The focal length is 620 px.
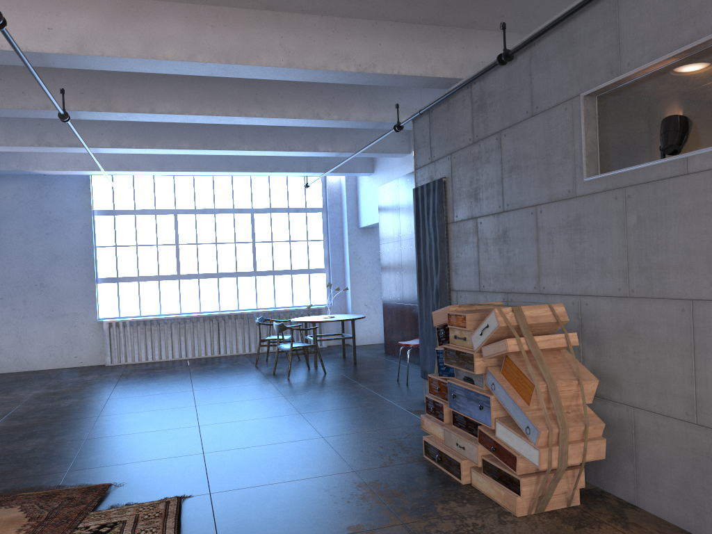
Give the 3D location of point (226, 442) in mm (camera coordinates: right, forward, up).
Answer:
(-1487, 5878, -1548)

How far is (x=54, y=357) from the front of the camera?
38.1 ft

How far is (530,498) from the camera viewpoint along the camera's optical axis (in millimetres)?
3866

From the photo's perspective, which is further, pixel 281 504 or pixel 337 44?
pixel 337 44

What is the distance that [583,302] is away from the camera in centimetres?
433

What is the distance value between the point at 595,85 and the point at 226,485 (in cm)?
390

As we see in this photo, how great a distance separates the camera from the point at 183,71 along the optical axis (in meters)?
5.60

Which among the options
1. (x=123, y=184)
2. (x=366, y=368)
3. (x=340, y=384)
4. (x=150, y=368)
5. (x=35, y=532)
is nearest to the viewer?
(x=35, y=532)

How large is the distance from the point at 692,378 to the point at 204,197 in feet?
35.6

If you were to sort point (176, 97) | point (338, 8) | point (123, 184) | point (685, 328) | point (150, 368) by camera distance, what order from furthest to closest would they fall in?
point (123, 184) → point (150, 368) → point (176, 97) → point (338, 8) → point (685, 328)

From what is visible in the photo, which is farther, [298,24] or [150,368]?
[150,368]

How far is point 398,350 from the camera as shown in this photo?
36.2 feet

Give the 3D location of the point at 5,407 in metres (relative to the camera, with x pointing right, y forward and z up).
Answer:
(-4.96, 8.12, -1.67)

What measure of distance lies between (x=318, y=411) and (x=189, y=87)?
4013 millimetres

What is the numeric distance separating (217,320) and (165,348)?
45.0 inches

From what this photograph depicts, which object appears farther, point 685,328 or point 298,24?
point 298,24

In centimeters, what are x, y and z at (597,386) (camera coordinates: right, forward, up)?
(148, 423, -73)

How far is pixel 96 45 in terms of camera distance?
16.8 feet

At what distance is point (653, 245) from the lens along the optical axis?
367cm

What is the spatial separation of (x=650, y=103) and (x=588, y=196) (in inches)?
27.9

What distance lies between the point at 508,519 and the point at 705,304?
1.72m

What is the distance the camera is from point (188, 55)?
5355 millimetres

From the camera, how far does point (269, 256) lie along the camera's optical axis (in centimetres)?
1303
